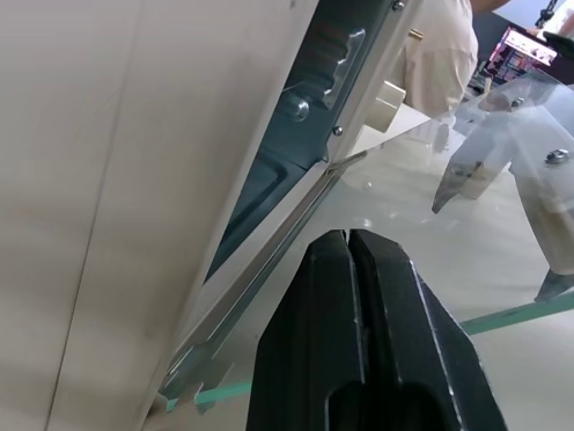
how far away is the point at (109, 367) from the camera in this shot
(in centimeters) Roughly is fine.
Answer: 10cm.
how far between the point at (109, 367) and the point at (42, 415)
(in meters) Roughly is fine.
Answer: 0.03m.
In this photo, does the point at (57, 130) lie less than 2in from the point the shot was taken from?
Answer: Nope.
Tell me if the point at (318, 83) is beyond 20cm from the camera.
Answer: Yep.
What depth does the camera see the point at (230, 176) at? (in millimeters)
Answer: 79mm.
